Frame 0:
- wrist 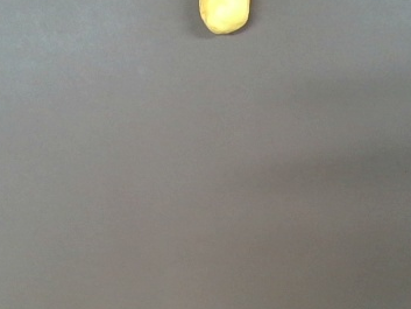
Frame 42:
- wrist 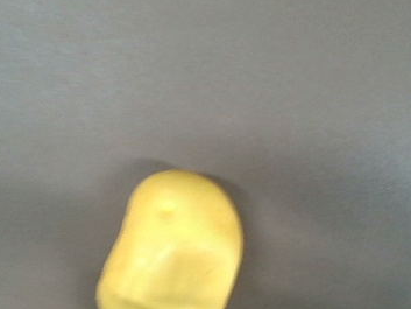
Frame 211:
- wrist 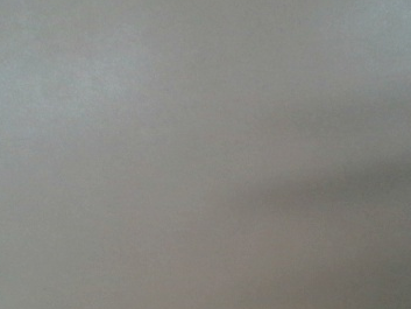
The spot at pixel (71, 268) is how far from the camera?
59.1 centimeters.

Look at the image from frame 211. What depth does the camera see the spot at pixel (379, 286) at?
58.5 centimeters.

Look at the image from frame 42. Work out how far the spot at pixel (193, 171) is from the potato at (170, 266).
5.9 centimeters.

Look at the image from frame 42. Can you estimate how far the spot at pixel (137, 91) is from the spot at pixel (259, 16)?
6.7 centimeters.

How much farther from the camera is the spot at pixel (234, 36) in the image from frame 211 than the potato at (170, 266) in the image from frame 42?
37.9 centimeters.

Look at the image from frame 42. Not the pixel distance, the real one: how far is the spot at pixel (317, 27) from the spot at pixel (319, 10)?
0.7 centimeters.

